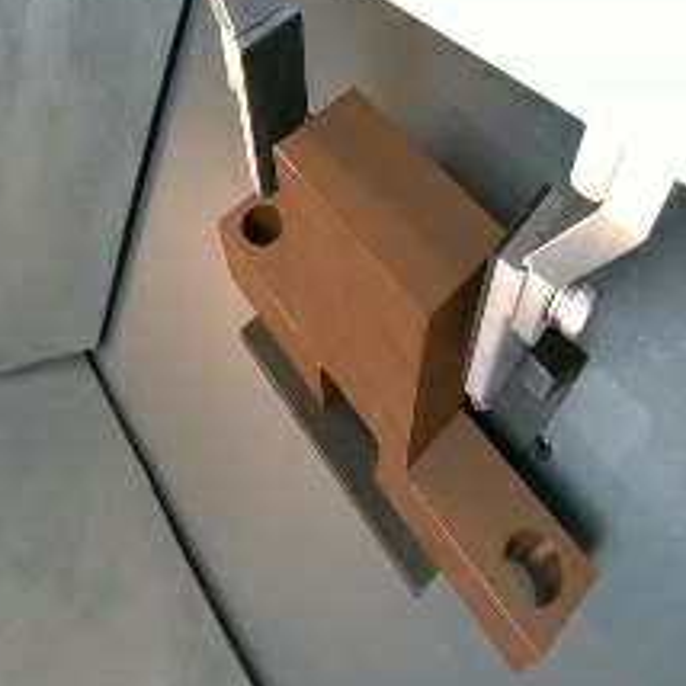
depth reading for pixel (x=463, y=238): 125 mm
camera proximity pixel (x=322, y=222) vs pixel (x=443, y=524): pixel (x=322, y=222)
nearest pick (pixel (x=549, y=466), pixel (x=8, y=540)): pixel (x=549, y=466)
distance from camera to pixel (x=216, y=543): 318 mm
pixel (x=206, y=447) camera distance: 318 mm
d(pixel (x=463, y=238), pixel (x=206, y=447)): 236 mm
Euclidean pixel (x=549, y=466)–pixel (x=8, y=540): 351 mm
